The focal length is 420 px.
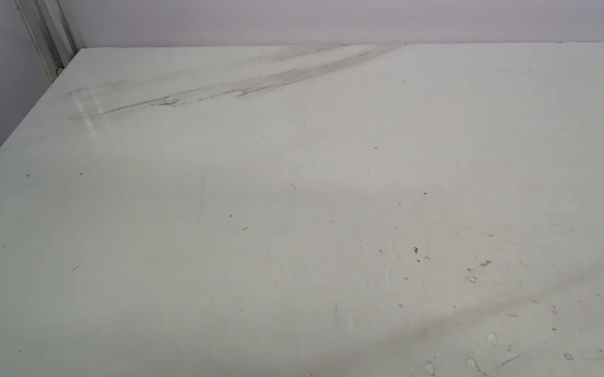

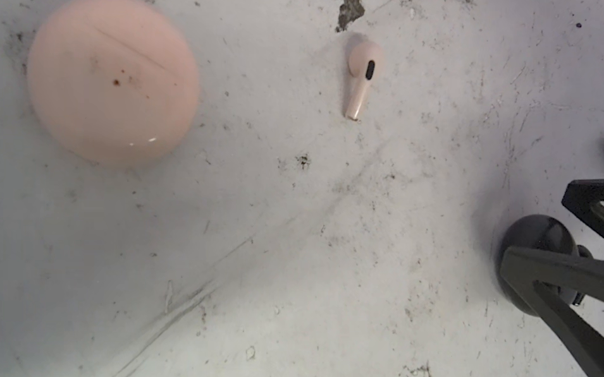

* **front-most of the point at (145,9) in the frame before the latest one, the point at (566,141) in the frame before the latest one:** the point at (566,141) in the frame before the latest one
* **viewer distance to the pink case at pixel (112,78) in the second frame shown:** 12 centimetres
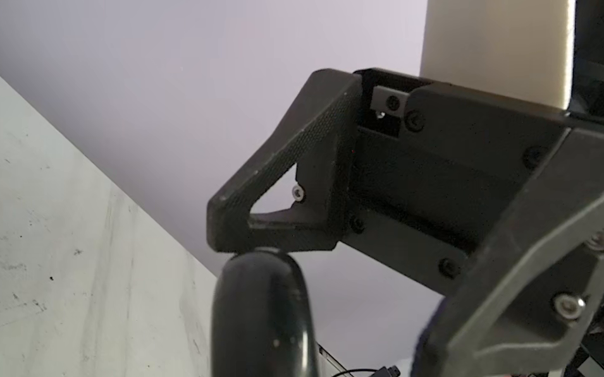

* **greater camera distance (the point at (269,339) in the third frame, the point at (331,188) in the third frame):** the point at (331,188) in the third frame
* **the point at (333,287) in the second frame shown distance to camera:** 18 centimetres
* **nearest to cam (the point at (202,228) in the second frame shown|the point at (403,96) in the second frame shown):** the point at (202,228) in the second frame shown
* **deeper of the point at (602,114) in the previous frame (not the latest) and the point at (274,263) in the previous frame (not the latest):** the point at (602,114) in the previous frame (not the latest)
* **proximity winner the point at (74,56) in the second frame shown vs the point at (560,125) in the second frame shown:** the point at (74,56) in the second frame shown
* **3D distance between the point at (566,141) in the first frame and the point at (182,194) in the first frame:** 26 centimetres
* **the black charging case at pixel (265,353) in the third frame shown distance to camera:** 8 centimetres
